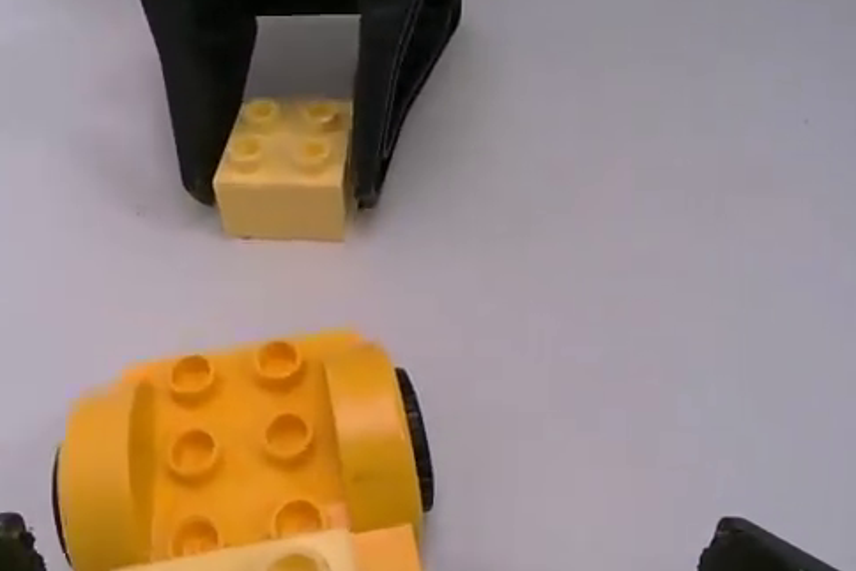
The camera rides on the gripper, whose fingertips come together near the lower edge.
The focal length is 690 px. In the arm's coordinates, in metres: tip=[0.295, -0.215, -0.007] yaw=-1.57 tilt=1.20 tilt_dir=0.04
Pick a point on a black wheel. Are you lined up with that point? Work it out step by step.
Black wheel: at (416, 430)
Going straight down, the gripper lands at: (367, 555)
Error right in the picture ≈ 0.008 m
Error up in the picture ≈ 0.024 m
Picture right, in the arm's axes = (cos(yaw), sin(yaw)) = (cos(-1.57), sin(-1.57)) = (0.001, -1.000)
Picture up, in the arm's axes = (-sin(yaw), cos(yaw)) = (1.000, 0.001)
Move = error right · picture right + error up · picture up = 0.008 · (0.001, -1.000) + 0.024 · (1.000, 0.001) = (0.024, -0.008) m
Goal = tip + move = (0.295, -0.215) + (0.024, -0.008) = (0.319, -0.223) m
Length of the move = √(0.024² + (-0.008)²) = 0.025 m
Lined up (within 0.02 m)? 0.025 ≥ 0.02, so no
